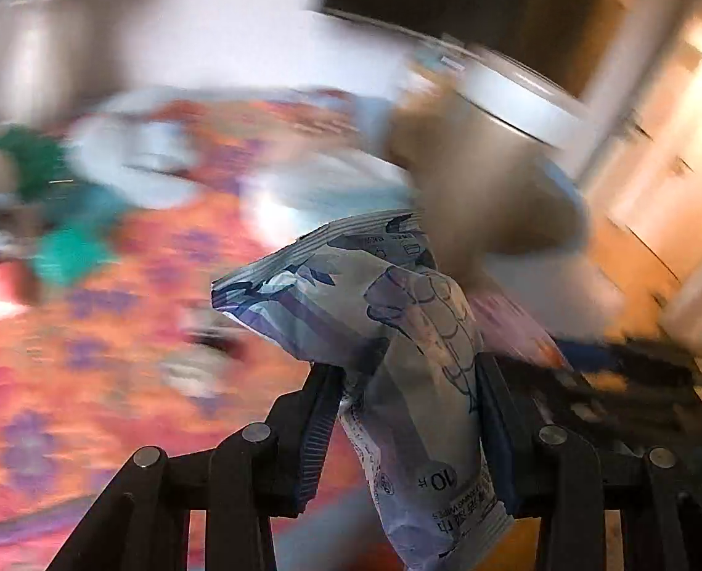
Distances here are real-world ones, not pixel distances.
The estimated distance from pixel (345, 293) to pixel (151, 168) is 0.264 meters.
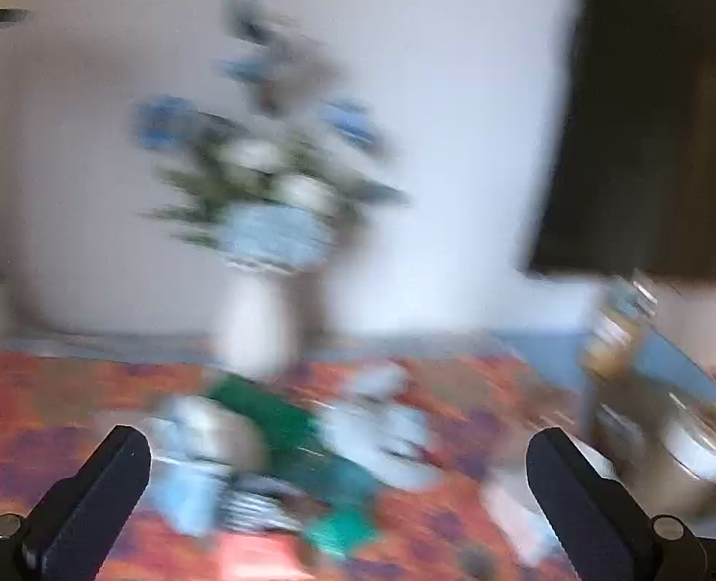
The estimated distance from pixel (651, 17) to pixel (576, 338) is 0.572 meters.
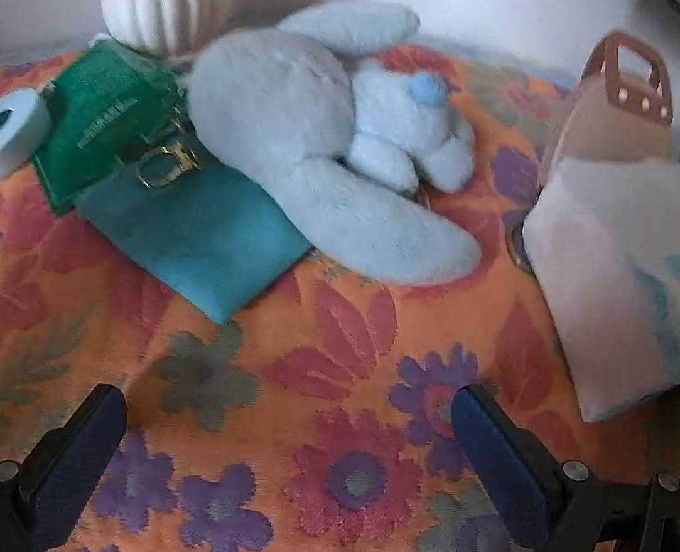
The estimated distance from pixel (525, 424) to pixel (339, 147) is 0.127 meters.
